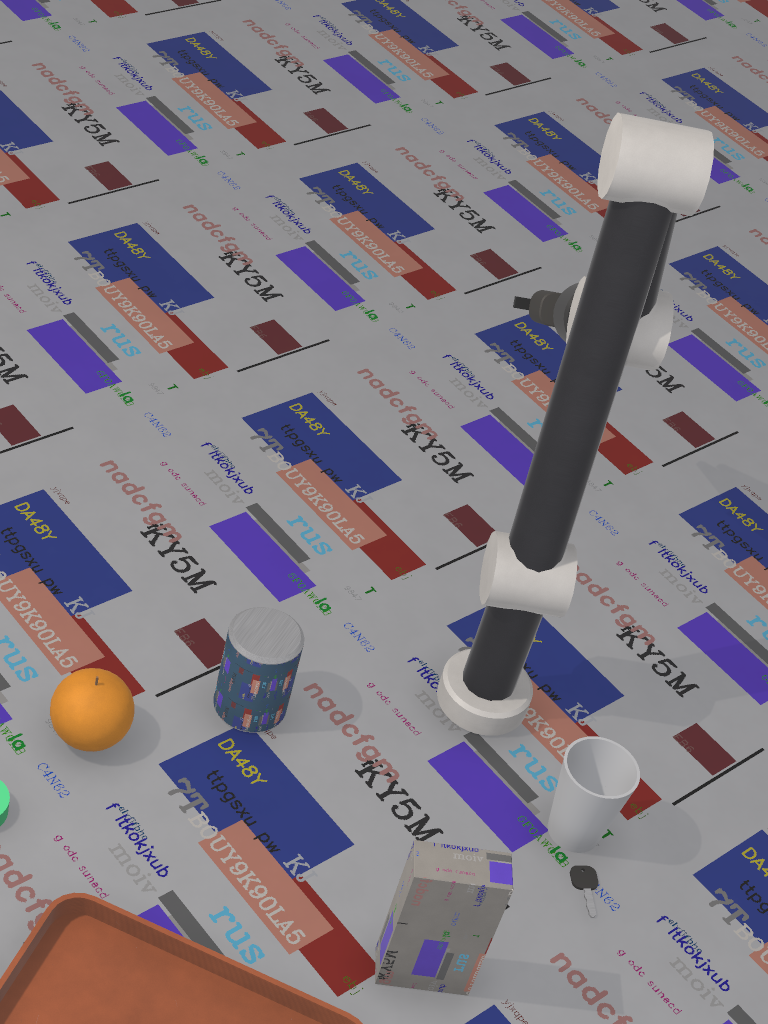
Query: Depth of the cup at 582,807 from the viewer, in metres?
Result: 1.74
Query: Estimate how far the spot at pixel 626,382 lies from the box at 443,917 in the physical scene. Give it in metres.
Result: 0.99
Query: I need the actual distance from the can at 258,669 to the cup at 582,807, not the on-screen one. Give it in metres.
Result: 0.33
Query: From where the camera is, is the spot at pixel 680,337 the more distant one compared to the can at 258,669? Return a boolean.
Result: true
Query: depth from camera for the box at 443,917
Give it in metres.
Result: 1.57
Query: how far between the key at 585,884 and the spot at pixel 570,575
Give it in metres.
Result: 0.30
